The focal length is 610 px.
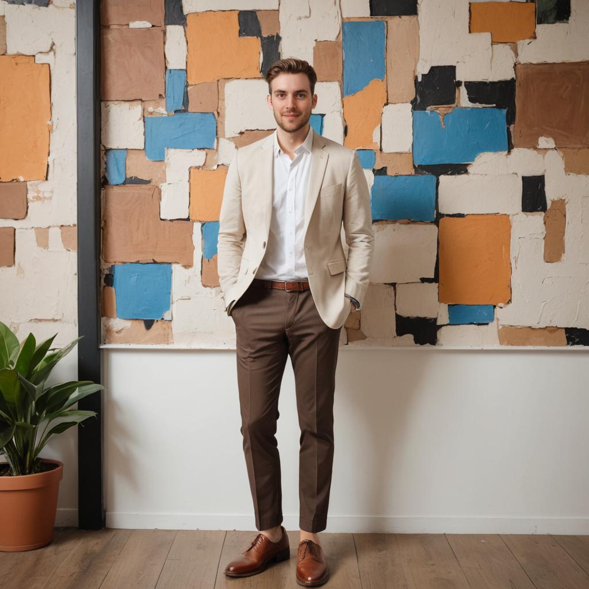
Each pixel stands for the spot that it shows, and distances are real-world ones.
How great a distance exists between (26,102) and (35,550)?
1.80 metres

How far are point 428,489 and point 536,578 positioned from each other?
53cm

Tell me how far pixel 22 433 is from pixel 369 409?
1.38m

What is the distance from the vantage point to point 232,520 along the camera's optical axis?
2566 mm

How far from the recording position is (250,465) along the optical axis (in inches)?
87.2

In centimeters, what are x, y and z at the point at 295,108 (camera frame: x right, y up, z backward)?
(0, 64, -209)

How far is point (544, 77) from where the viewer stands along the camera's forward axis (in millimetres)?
2465

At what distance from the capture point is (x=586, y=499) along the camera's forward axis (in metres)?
2.54

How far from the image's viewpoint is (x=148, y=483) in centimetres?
259

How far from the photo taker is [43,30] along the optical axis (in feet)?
8.27

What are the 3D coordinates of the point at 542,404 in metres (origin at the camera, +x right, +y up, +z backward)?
(1.03, -0.46, -2.54)

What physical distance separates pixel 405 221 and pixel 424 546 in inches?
51.3

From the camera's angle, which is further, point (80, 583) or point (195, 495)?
point (195, 495)

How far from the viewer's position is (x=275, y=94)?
6.92 ft

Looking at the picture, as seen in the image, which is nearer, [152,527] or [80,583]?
[80,583]

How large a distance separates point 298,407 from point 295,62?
1215 mm

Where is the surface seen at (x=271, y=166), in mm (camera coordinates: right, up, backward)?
(-83, 453, -2166)

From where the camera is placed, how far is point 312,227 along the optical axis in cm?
214

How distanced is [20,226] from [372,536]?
1.95 meters

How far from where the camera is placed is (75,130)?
2.53 meters

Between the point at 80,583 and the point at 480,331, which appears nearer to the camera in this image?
the point at 80,583
